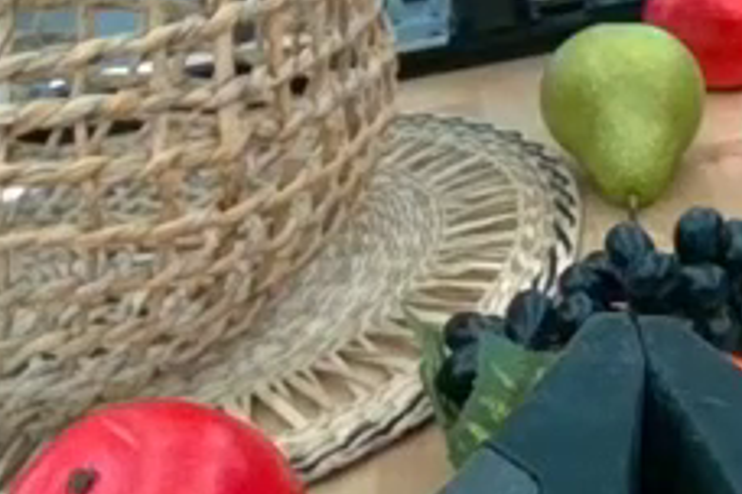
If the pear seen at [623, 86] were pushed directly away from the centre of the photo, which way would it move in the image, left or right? Right.
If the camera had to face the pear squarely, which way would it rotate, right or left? Right.
